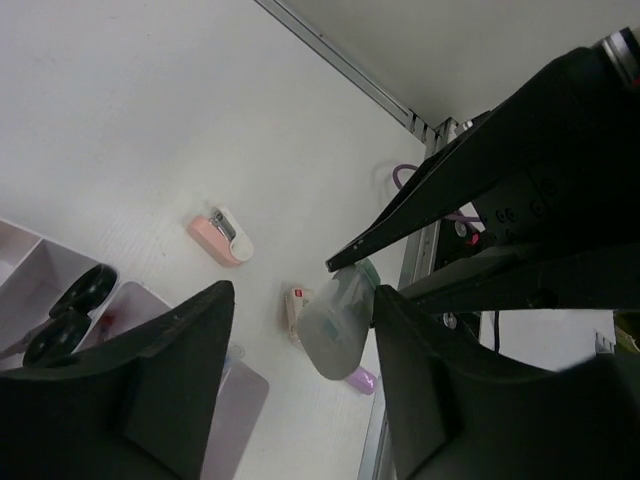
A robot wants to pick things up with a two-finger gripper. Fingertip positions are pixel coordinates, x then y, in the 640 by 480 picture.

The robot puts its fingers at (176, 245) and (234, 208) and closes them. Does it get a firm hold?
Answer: Yes

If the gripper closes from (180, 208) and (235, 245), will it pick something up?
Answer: No

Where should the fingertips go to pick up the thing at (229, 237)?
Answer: [[189, 214], [249, 263]]

